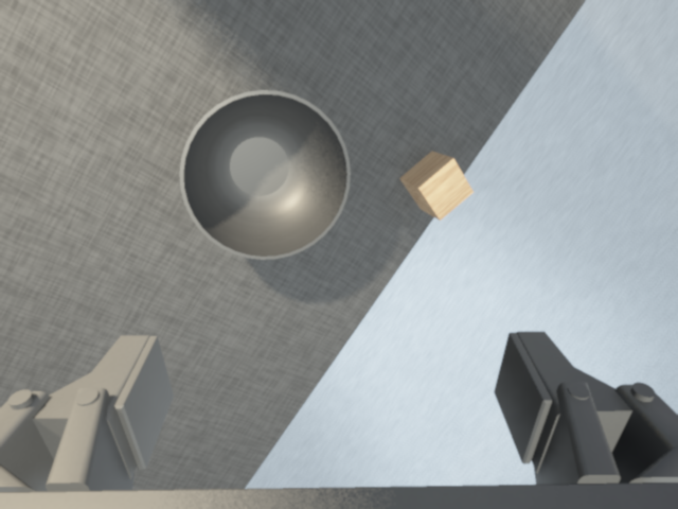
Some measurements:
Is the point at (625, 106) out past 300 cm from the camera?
no
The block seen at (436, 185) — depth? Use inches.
About 17.9 in.
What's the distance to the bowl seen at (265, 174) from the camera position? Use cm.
I'd estimate 44.1 cm.
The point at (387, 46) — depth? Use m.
0.435 m, roughly.
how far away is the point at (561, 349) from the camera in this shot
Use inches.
The camera is 62.7 in from the point at (561, 349).
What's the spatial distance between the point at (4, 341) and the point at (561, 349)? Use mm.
My estimate is 1626 mm.
